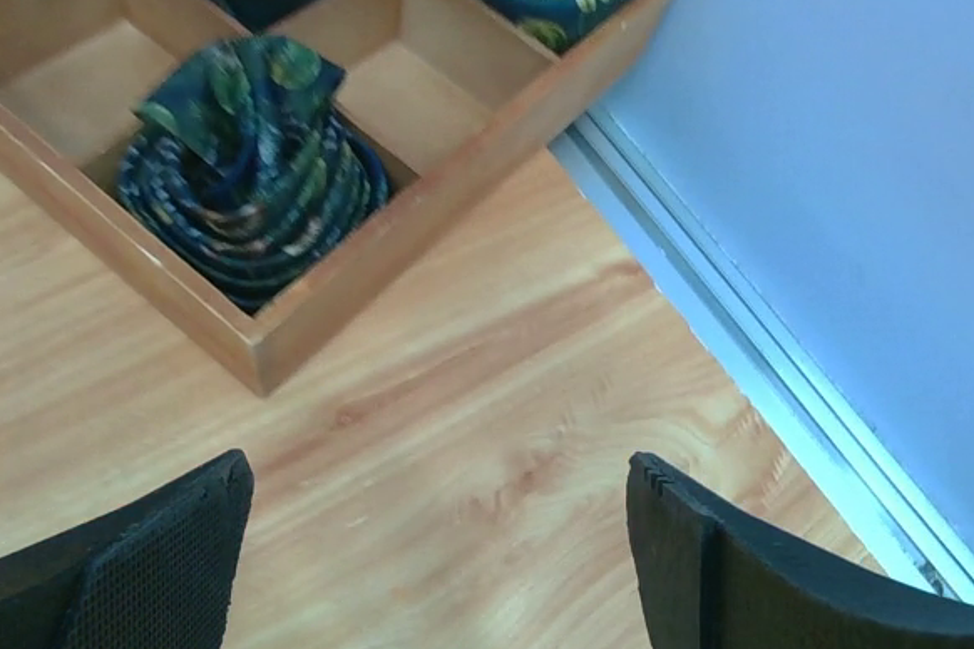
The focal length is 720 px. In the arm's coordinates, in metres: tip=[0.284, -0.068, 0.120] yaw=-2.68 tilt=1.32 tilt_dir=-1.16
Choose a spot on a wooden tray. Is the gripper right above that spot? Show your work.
Wooden tray: at (29, 57)
Where the gripper would land: (400, 572)
Offset right in the picture: about -0.160 m
Offset up in the picture: about 0.197 m
Picture right, in the arm's axes = (cos(yaw), sin(yaw)) = (cos(-2.68), sin(-2.68)) = (-0.895, -0.445)
Picture up, in the arm's axes = (-sin(yaw), cos(yaw)) = (0.445, -0.895)
Move = offset right * picture right + offset up * picture up = -0.160 * (-0.895, -0.445) + 0.197 * (0.445, -0.895) = (0.231, -0.105) m
Target = tip + move = (0.284, -0.068) + (0.231, -0.105) = (0.515, -0.173) m
Distance to move = sqrt(0.231^2 + (-0.105)^2) = 0.254 m
Lined up (within 0.02 m)? 0.254 >= 0.02, so no
